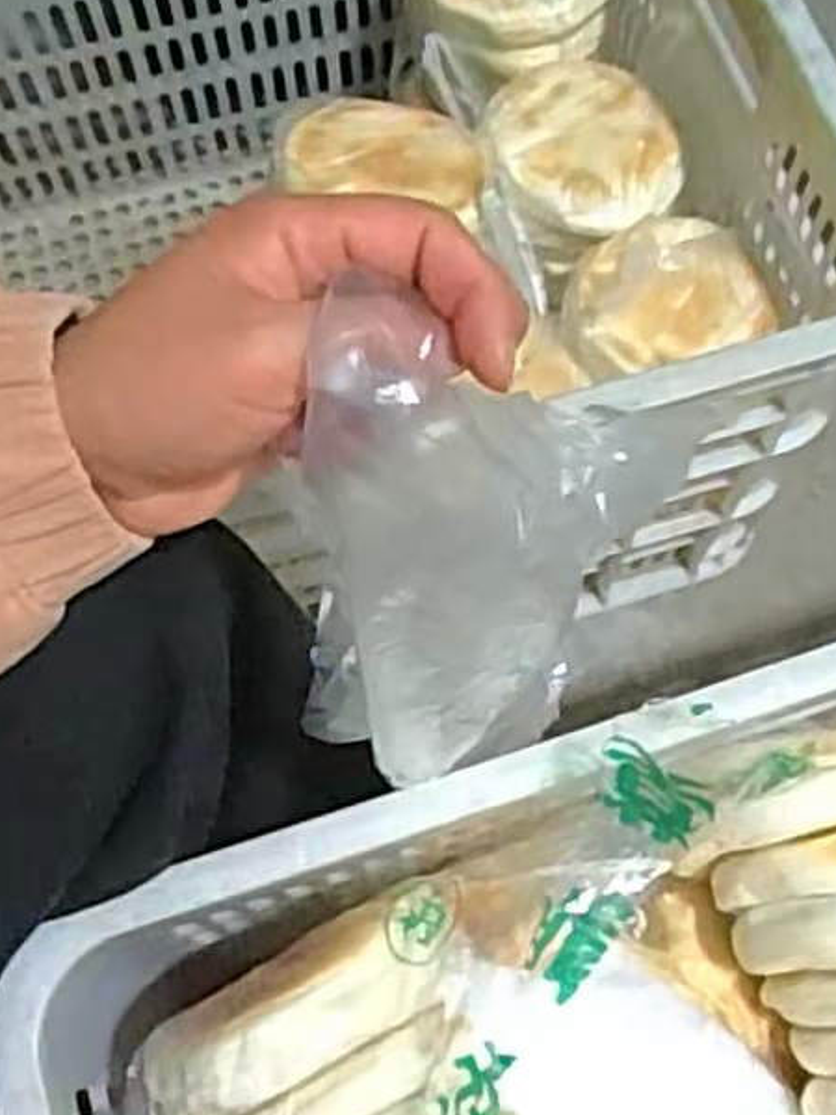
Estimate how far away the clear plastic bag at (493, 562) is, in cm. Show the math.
Opposite edges: (582, 411), (391, 787)
Actual size ≈ 11.4 cm
Size in pixels = √((582 − 391)² + (787 − 411)²) = 422 px
Focal length ≈ 1260 px
Distance = focal length × actual size / size in pixels = 1260 × 11.4 / 422 = 34.0 cm
